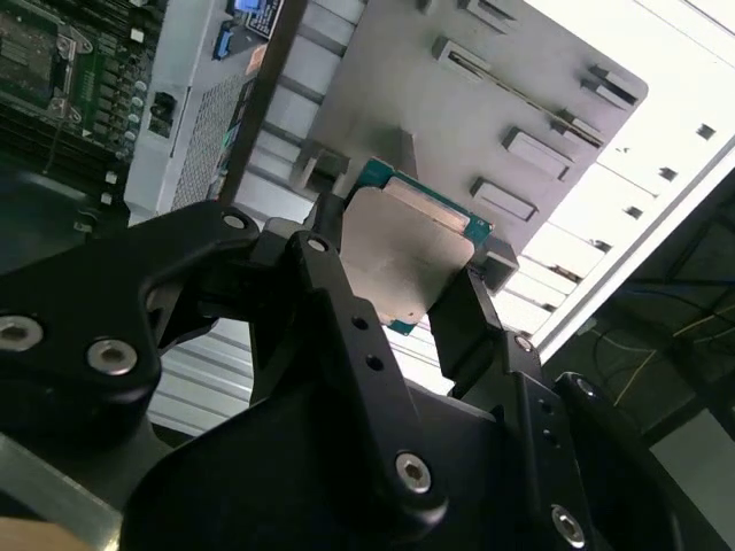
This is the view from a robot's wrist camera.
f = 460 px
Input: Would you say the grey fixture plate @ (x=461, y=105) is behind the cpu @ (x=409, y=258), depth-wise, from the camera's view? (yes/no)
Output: Yes
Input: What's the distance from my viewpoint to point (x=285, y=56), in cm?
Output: 33.0 cm
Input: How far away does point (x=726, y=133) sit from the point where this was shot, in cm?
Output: 36.4 cm
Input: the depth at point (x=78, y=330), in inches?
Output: 2.4 in
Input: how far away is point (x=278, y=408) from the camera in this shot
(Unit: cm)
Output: 7.2 cm
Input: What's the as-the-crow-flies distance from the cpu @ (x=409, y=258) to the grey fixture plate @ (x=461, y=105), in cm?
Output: 25.2 cm
